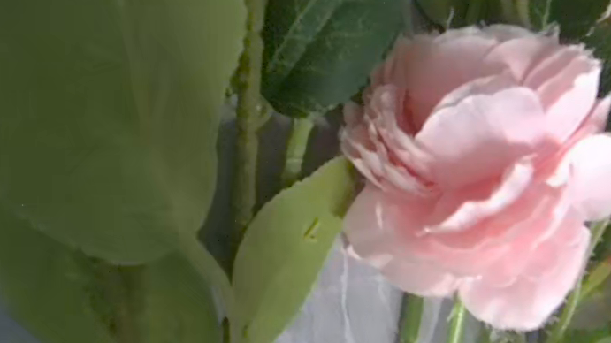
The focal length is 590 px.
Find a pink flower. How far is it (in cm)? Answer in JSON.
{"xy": [482, 171], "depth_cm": 12.7}
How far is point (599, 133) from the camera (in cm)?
13.5
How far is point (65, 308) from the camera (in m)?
0.107
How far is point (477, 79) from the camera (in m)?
0.126
